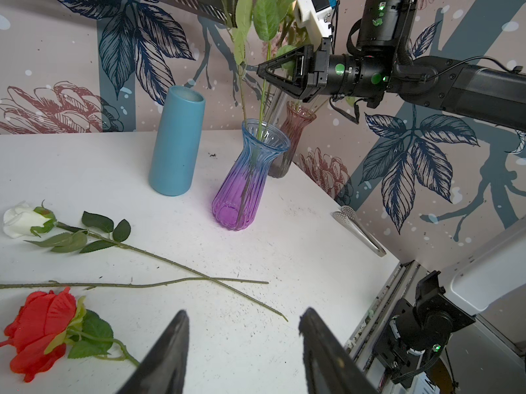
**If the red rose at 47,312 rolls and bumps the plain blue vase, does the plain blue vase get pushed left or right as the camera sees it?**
Right.

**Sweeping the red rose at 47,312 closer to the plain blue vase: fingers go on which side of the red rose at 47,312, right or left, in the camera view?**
Left.

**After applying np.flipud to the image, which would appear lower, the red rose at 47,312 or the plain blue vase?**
The plain blue vase.

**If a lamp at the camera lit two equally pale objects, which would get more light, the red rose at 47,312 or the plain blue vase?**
The red rose.

